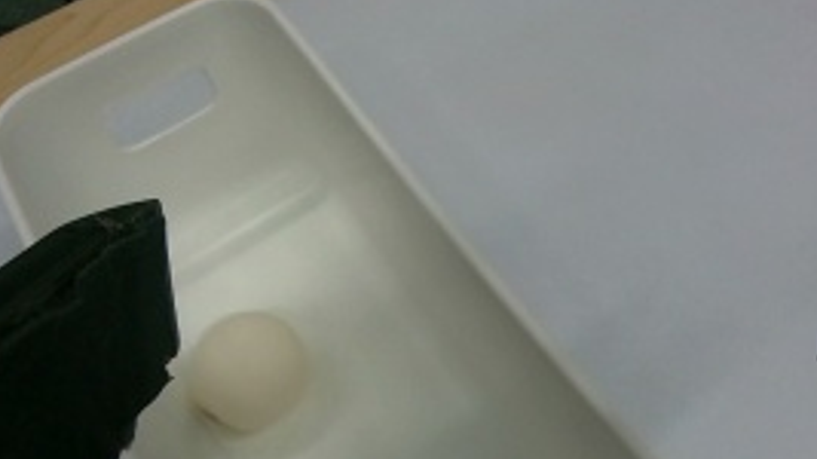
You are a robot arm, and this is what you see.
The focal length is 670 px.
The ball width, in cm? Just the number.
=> 4.3
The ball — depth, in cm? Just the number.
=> 24.5
